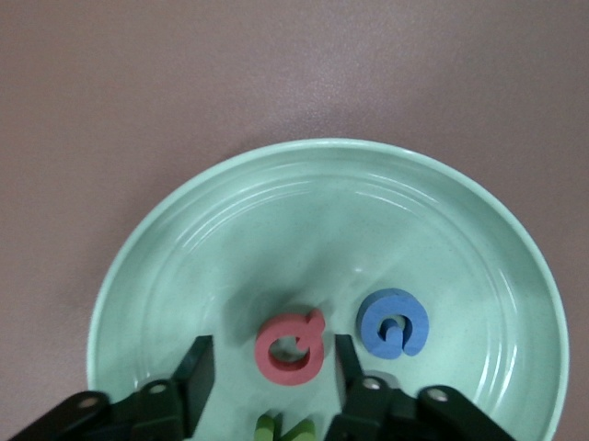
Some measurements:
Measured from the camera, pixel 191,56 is fifteen centimetres away.
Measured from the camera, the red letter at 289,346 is seventeen centimetres away.
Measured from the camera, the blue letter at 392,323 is sixteen centimetres away.
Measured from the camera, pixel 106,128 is fifteen centimetres away.
